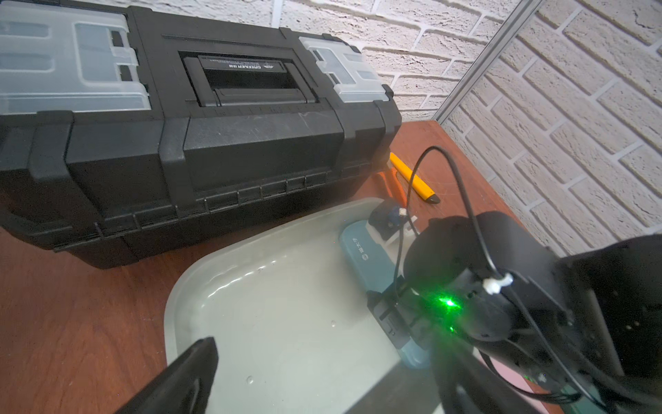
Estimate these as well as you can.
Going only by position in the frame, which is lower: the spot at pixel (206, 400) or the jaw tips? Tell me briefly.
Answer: The spot at pixel (206, 400) is lower in the frame.
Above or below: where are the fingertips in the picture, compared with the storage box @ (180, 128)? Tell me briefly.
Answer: The fingertips appear below the storage box @ (180, 128) in the picture.
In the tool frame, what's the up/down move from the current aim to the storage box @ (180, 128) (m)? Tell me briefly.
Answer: Target offset 0.060 meters up.
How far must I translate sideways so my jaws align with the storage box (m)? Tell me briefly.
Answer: 0.120 meters to the left, roughly.
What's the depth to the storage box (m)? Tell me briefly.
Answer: 0.190 meters or so.
